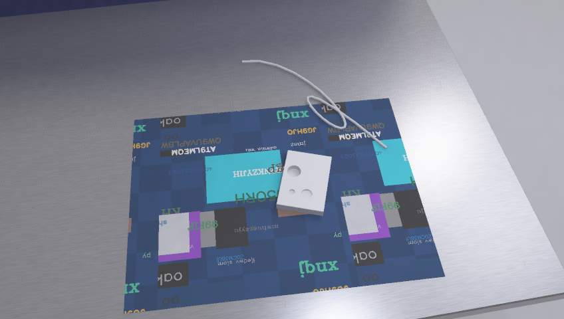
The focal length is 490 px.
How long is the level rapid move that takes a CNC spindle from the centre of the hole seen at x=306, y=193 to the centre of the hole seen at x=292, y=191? roughly 2 centimetres
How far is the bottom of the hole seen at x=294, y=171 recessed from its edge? roughly 1 centimetre
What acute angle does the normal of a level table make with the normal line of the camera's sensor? roughly 34°
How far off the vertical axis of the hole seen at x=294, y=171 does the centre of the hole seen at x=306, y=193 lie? roughly 4 centimetres
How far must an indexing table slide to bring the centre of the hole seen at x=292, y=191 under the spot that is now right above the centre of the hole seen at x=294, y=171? roughly 4 centimetres
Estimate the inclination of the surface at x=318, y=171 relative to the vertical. roughly 90°
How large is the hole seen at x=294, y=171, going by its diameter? roughly 2 centimetres
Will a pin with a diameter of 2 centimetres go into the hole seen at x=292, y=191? no
